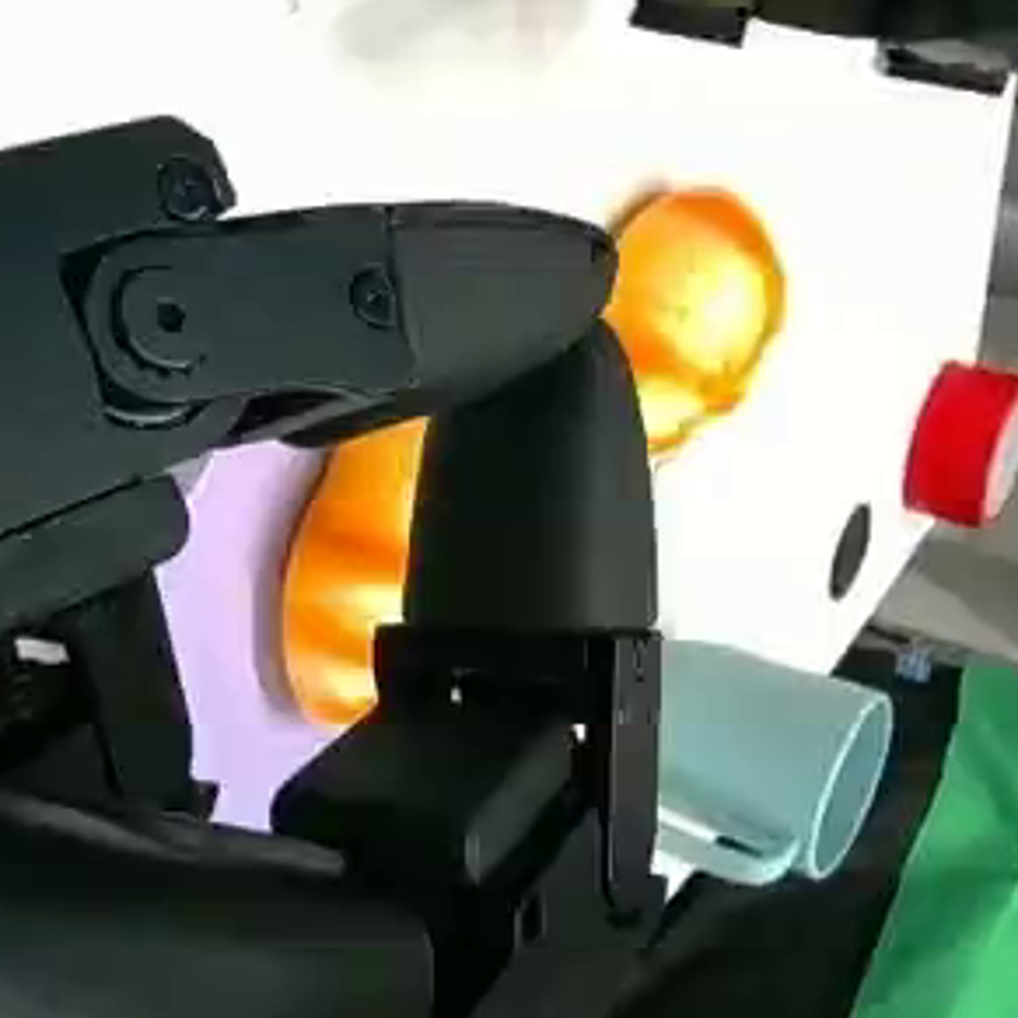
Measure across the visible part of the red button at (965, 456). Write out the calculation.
True size ≈ 9.4 cm
Endpoints: (951, 522), (986, 364)
Size in pixels = √((986 − 951)² + (522 − 364)²) = 162 px
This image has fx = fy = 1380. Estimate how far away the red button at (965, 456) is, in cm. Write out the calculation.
Distance = focal length × true size ÷ size in pixels = 1380 × 9.4 ÷ 162 = 80.1 cm
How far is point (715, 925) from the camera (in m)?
1.022
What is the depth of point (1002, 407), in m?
0.795
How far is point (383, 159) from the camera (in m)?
0.336
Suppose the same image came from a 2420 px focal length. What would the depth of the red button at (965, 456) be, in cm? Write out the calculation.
Distance = focal length × true size ÷ size in pixels = 2420 × 9.4 ÷ 162 = 140.4 cm
